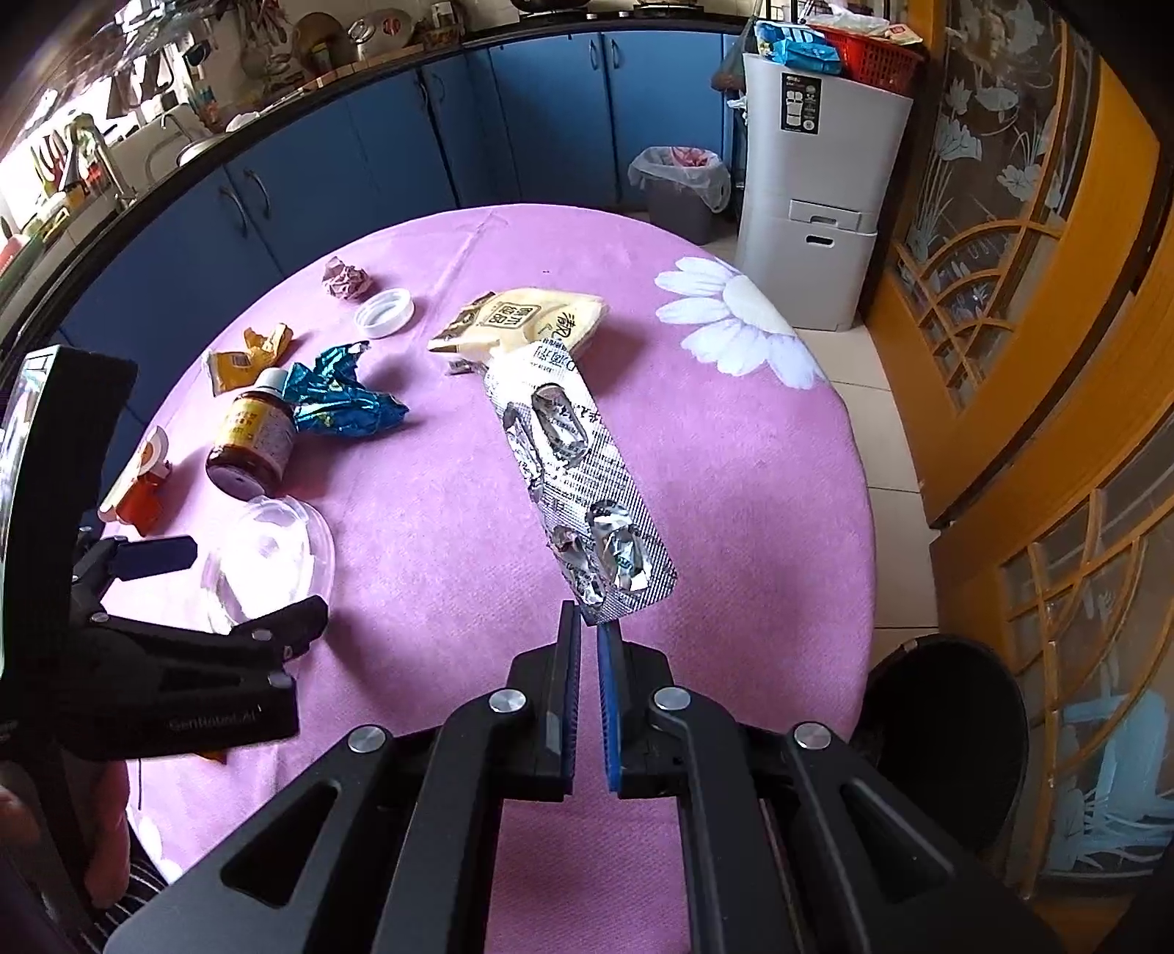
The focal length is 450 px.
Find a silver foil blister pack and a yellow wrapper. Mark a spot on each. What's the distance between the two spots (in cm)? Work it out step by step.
Silver foil blister pack: at (617, 568), depth ≈ 10.1 cm
Yellow wrapper: at (230, 369), depth ≈ 22.6 cm
Gap across the image ≈ 27.2 cm
Depth gap = 22.6 − 10.1 = 12.5 cm
Total distance = √(gap across the image² + depth gap²) = √(27.2² + 12.5²) = 29.9 cm
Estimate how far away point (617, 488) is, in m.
0.102
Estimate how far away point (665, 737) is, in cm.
7.3
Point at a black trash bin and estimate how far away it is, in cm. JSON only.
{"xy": [943, 720], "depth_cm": 27.8}
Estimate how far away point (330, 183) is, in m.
0.626
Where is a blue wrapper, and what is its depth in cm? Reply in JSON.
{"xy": [328, 398], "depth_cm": 18.3}
